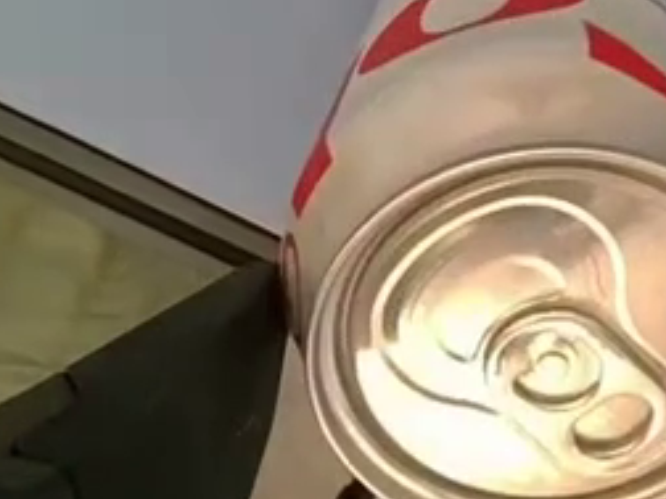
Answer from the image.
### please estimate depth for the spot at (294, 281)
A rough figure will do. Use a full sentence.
The spot at (294, 281) is at a depth of 10cm.

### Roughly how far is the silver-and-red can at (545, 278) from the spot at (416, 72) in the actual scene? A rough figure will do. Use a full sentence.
In the real scene, the silver-and-red can at (545, 278) and the spot at (416, 72) are separated by 3cm, point to point.

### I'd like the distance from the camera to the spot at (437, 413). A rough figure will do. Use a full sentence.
Measured from the camera, the spot at (437, 413) is 10cm away.

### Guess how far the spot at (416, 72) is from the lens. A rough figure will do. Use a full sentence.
Judging by eye, the spot at (416, 72) is 10cm from the camera.

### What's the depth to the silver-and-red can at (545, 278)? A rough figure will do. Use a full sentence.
Measured from the camera, the silver-and-red can at (545, 278) is 9cm away.

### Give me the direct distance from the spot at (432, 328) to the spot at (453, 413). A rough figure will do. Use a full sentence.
Measured in 3D, the distance from the spot at (432, 328) to the spot at (453, 413) is 1cm.

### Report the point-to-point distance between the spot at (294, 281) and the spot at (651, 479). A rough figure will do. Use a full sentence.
From the spot at (294, 281) to the spot at (651, 479) it is 5cm.

